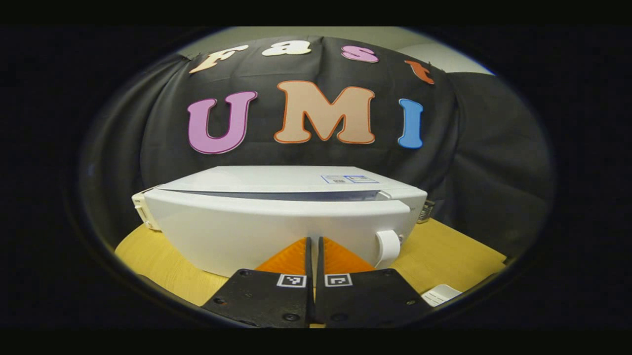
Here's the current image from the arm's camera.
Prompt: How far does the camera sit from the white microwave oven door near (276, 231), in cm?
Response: 15.0 cm.

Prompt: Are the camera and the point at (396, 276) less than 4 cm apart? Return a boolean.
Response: False

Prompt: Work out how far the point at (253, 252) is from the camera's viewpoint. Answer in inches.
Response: 6.3 in.

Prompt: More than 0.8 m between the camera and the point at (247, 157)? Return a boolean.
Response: False

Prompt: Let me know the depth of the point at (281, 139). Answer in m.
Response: 0.501 m.

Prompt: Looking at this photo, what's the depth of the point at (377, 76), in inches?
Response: 19.2 in.

